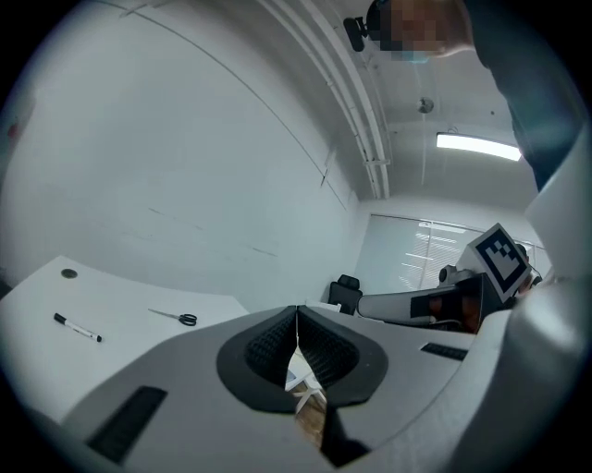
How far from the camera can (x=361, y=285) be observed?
7.003 ft

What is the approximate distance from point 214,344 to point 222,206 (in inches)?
35.91

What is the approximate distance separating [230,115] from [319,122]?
1.133 m

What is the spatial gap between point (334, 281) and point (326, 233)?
3.160ft

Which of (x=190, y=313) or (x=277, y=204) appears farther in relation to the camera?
(x=277, y=204)

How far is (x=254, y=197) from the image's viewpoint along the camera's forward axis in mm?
981

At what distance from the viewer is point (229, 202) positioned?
85.2 cm

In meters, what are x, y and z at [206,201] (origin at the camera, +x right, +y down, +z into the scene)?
(-0.534, -0.216, 0.742)

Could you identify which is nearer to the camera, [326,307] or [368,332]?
[368,332]

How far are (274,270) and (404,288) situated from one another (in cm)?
196.0

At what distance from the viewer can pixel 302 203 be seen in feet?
4.543

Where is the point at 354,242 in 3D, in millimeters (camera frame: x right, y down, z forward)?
(1070, 87, 2437)

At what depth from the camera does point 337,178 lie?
1835 mm

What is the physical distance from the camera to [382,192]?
7.436ft

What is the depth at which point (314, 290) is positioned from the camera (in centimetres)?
183.7

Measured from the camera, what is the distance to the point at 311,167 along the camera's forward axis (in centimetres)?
139.6

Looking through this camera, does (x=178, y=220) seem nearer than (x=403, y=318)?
No

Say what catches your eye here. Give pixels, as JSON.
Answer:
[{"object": "pen", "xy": [79, 328]}]
